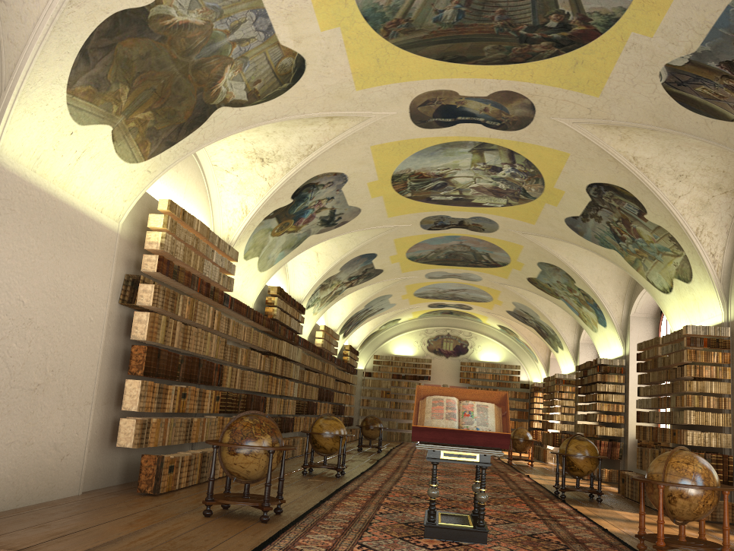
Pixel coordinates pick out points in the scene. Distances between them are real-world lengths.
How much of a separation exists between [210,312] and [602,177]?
8.77m

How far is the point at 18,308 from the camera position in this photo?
27.4 ft

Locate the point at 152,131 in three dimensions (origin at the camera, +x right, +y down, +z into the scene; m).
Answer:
(-3.25, -2.17, 10.27)

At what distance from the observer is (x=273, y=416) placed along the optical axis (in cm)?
2019

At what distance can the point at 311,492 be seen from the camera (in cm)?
1237

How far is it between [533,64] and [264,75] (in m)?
4.44

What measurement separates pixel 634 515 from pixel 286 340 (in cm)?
1138

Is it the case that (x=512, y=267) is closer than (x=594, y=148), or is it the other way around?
(x=594, y=148)

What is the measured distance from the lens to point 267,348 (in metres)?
18.0

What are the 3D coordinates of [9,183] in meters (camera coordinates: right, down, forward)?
(-4.25, -1.09, 8.06)

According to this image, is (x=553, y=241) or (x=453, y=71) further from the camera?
(x=553, y=241)

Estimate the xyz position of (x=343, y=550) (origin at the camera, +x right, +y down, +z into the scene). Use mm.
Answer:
(-264, 3040, 7370)

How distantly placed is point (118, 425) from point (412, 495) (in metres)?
5.65

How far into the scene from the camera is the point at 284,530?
27.3 ft

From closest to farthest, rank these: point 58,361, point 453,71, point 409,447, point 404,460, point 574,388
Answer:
point 58,361 < point 453,71 < point 404,460 < point 574,388 < point 409,447

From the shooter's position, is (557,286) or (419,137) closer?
(419,137)

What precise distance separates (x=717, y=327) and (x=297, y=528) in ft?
32.2

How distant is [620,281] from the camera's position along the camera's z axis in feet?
69.6

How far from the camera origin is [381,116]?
13363mm

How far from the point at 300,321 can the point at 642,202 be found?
11629 millimetres

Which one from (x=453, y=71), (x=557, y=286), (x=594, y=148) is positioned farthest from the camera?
(x=557, y=286)

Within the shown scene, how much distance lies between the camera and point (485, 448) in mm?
8559

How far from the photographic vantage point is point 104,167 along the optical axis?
9.83 m
